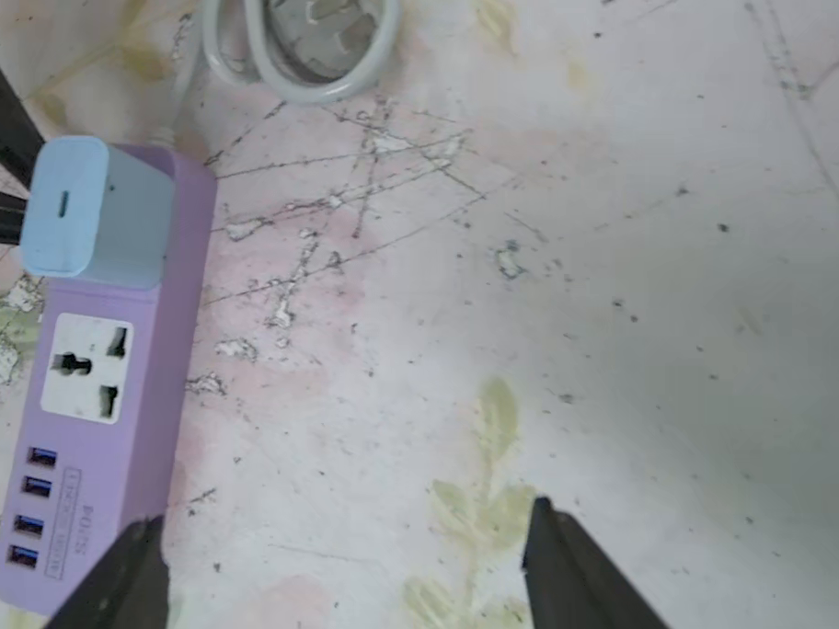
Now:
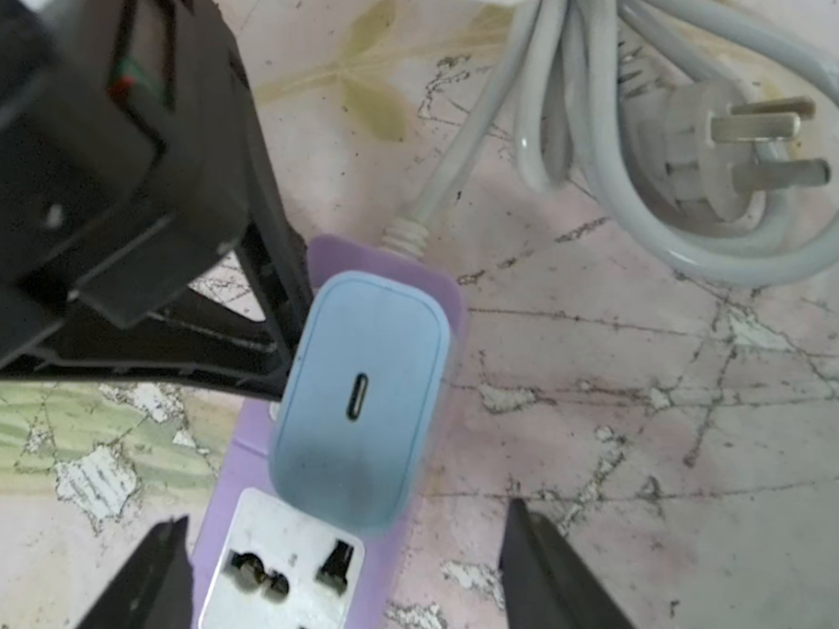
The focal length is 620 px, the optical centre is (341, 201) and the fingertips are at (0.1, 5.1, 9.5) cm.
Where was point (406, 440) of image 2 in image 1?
[94, 222]
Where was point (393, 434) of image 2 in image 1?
[85, 220]
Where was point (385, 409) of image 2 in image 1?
[79, 206]
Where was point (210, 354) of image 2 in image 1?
[1, 218]
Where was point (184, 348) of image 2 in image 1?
out of view
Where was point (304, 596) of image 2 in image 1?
[101, 366]
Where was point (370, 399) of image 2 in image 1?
[70, 204]
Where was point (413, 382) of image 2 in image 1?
[93, 185]
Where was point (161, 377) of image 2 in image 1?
out of view
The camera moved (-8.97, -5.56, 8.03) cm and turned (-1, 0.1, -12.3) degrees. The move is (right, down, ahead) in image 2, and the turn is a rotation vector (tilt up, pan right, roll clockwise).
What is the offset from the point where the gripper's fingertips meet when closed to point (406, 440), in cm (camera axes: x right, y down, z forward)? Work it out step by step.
In image 1: (94, 222)
Lens distortion: small
Corrected for the turn = (94, 222) rotated by (1, -0.1, 12.3) degrees = (95, 158)
Parallax in x = 95 - 406 = -311 px
Pixels from centre = 95 - 341 = -246 px
Depth = (focal length * move right - pixels from centre * move ahead) / parallax = (620 * (-8.97) - (-246) * 8.03) / (-311) = (-5561.4 - (-1975.38)) / (-311) = -3586.02 / (-311) = 11.5 cm
Right of the camera: about 1.2 cm
Down from the camera: about 4.2 cm
From the fingertips = (right, down, depth) - fingertips = (1.2, 4.2, 11.5) - (0.1, 5.1, 9.5) = (1.1, -0.9, 2.0) cm
Would the fingertips close on that exact spot? no
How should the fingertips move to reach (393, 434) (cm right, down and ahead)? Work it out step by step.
In image 1: (85, 220)
Lens distortion: small
Corrected for the turn = (85, 220) rotated by (1, -0.1, 12.3) degrees = (87, 154)
Parallax in x = 87 - 393 = -306 px
Pixels from centre = 87 - 341 = -254 px
Depth = (focal length * move right - pixels from centre * move ahead) / parallax = (620 * (-8.97) - (-254) * 8.03) / (-306) = (-5561.4 - (-2039.62)) / (-306) = -3521.78 / (-306) = 11.5 cm
Right of the camera: about 1.0 cm
Down from the camera: about 4.0 cm
From the fingertips = (right, down, depth) - fingertips = (1.0, 4.0, 11.5) - (0.1, 5.1, 9.5) = (0.9, -1.1, 2.0) cm
Would the fingertips close on that exact spot? no
